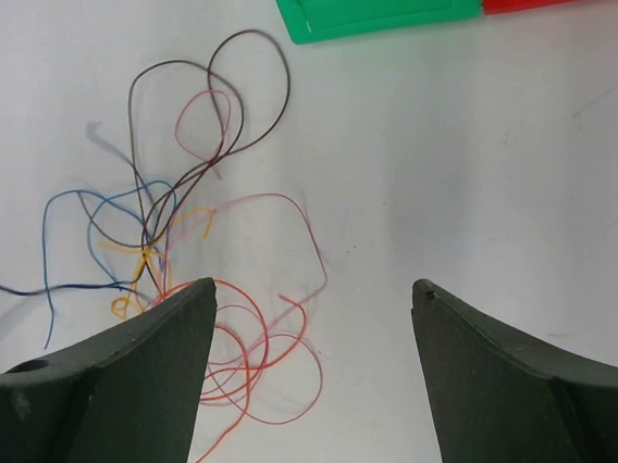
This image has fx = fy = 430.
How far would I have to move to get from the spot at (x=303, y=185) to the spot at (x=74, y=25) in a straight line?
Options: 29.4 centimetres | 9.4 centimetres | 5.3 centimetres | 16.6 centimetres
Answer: 29.4 centimetres
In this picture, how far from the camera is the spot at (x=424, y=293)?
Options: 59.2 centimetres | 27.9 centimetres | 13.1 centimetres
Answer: 13.1 centimetres
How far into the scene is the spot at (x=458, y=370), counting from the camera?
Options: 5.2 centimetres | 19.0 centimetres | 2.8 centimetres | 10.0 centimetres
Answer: 10.0 centimetres
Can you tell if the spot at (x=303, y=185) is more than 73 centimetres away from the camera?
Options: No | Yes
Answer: No
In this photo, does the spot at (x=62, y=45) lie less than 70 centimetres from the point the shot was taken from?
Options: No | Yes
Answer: Yes
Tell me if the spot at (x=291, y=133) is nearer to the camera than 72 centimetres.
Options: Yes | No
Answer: Yes
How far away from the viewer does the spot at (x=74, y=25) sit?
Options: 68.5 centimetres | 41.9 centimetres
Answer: 41.9 centimetres
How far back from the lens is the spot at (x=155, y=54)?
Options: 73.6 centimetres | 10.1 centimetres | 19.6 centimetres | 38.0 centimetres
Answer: 38.0 centimetres
